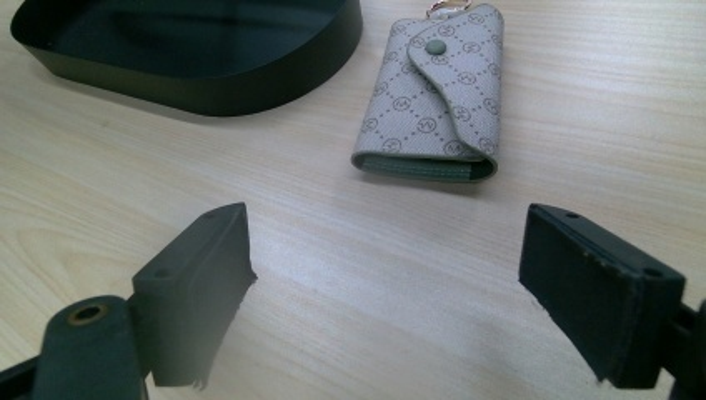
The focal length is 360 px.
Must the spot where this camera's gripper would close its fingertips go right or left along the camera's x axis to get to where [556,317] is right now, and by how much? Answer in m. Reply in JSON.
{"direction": "right", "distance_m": 0.039}

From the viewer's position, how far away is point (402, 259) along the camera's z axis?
15.3 centimetres

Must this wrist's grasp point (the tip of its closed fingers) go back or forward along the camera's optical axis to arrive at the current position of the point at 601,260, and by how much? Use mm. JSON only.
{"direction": "back", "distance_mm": 44}

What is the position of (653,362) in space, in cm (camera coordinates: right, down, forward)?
(5.4, 2.9, 6.4)

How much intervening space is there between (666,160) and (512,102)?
0.071 metres

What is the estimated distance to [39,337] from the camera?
16.2 centimetres

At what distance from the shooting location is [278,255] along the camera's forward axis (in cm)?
16.4

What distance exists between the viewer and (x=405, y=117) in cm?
16.7

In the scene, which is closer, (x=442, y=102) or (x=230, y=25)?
(x=442, y=102)

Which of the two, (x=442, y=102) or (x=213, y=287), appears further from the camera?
(x=442, y=102)

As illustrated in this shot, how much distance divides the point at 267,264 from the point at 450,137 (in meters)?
0.098

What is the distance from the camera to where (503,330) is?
0.132 m

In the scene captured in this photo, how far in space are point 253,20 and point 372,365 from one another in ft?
0.827

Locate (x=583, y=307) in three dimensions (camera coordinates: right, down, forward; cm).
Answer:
(4.8, 2.2, 7.4)

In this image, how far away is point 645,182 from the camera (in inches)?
6.01

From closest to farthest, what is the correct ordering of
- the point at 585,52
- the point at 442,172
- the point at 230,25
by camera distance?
the point at 442,172, the point at 585,52, the point at 230,25

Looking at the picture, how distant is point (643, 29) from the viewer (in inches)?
7.91

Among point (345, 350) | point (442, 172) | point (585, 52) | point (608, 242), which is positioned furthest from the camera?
point (585, 52)

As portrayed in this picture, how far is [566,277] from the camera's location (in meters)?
0.079

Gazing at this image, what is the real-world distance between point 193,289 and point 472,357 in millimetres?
103

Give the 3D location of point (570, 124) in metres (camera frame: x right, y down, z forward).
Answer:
(0.106, -0.037, 0.175)

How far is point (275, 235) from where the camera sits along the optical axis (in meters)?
0.170

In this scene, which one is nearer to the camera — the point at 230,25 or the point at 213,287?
the point at 213,287

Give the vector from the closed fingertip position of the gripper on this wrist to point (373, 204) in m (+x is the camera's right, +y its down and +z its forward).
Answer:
(0.001, -0.004, 0.058)

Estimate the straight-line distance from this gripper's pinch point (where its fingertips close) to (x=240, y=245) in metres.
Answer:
0.043

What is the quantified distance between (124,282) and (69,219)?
0.205 feet

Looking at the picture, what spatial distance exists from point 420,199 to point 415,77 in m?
0.061
